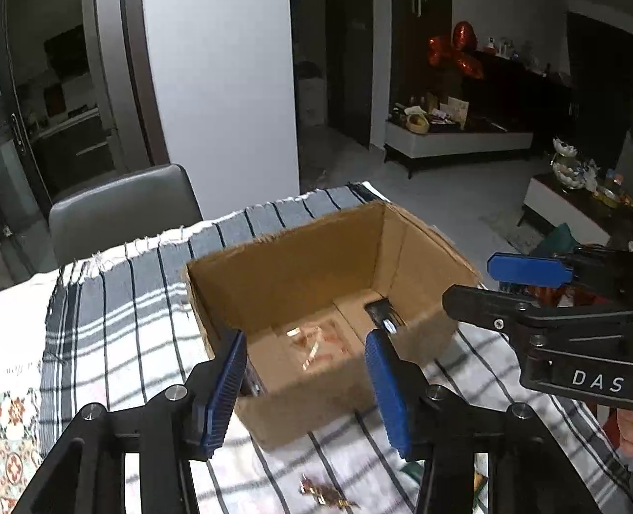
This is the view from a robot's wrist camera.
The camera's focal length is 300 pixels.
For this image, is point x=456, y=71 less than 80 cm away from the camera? No.
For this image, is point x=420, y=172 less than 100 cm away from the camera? No.
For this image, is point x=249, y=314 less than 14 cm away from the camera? No.
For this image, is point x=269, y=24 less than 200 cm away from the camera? Yes.
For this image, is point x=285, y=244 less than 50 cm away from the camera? Yes.
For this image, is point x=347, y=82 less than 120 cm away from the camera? No.
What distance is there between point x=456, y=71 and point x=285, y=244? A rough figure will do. 268 cm.
